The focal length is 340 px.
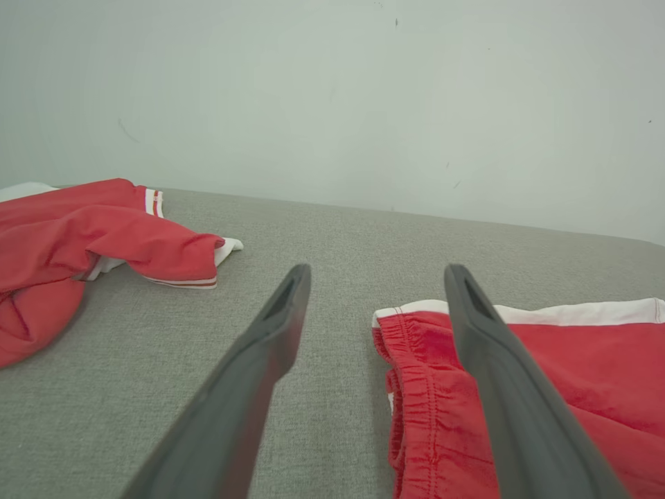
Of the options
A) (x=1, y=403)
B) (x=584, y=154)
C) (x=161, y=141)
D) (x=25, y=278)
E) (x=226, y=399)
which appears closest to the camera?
(x=226, y=399)

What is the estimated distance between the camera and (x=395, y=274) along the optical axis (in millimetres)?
319

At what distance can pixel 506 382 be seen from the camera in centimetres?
6.3

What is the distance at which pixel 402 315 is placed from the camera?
0.224m

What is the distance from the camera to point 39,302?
0.224m

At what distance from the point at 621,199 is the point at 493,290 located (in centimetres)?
62.7

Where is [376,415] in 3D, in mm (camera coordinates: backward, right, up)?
(-206, 27, -101)

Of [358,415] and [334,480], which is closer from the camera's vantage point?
[334,480]

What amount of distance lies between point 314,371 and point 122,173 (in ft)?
1.720

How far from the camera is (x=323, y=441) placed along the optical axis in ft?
0.632

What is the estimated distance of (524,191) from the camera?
650 millimetres

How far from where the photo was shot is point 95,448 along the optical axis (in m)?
0.179

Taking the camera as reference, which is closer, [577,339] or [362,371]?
[362,371]

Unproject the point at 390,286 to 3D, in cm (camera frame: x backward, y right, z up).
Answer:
(-30.1, 5.2, -3.4)

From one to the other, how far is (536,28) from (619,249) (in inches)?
15.10

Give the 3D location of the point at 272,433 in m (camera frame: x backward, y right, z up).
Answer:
(-0.193, -0.033, -0.102)

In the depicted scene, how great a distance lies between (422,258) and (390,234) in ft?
0.187

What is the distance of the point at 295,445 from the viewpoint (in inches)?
7.46

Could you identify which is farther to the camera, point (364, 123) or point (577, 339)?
point (364, 123)

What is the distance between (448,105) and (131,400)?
57.4 centimetres

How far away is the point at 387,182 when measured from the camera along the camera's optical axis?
62.1cm

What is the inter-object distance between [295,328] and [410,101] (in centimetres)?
55.0

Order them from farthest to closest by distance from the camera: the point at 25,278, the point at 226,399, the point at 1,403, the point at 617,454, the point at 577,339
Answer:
the point at 577,339 → the point at 25,278 → the point at 1,403 → the point at 617,454 → the point at 226,399
